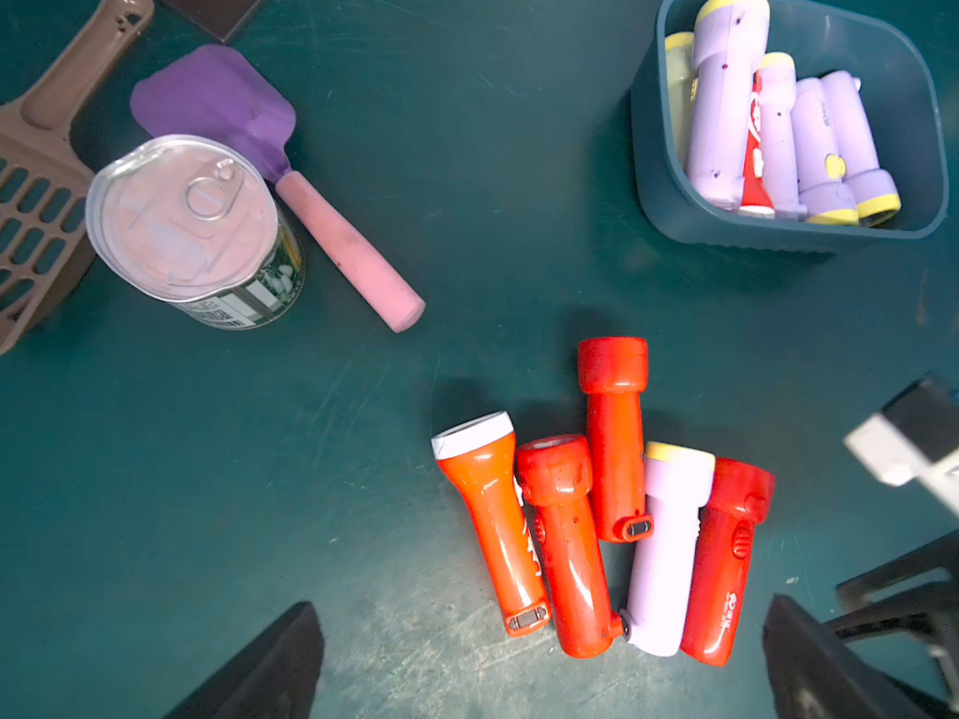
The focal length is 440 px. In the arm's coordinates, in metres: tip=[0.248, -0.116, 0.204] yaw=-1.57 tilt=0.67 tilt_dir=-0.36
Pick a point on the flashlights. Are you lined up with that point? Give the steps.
Flashlights: pixel (615, 462)
Where the gripper would land, going straight down: (464, 491)
Error right in the image ≈ 0.092 m
Error up in the image ≈ 0.012 m
Image right, in the arm's axes = (cos(yaw), sin(yaw)) = (cos(-1.57), sin(-1.57)) = (0.001, -1.000)
Image up, in the arm's axes = (-sin(yaw), cos(yaw)) = (1.000, 0.001)
Move = error right · image right + error up · image up = 0.092 · (0.001, -1.000) + 0.012 · (1.000, 0.001) = (0.012, -0.092) m
New position = tip + move = (0.248, -0.116) + (0.012, -0.092) = (0.260, -0.208) m
Length of the move = √(0.012² + (-0.092)²) = 0.093 m
Lined up (within 0.02 m)? 0.093 ≥ 0.02, so no
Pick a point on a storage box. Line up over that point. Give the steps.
Storage box: pixel (671, 215)
Where the gripper would land, going straight down: (464, 491)
Error right in the image ≈ 0.140 m
Error up in the image ≈ 0.168 m
Image right, in the arm's axes = (cos(yaw), sin(yaw)) = (cos(-1.57), sin(-1.57)) = (0.001, -1.000)
Image up, in the arm's axes = (-sin(yaw), cos(yaw)) = (1.000, 0.001)
Move = error right · image right + error up · image up = 0.140 · (0.001, -1.000) + 0.168 · (1.000, 0.001) = (0.168, -0.140) m
New position = tip + move = (0.248, -0.116) + (0.168, -0.140) = (0.416, -0.256) m
Length of the move = √(0.168² + (-0.140)²) = 0.219 m
Lined up already (within 0.02 m)? 0.219 ≥ 0.02, so no
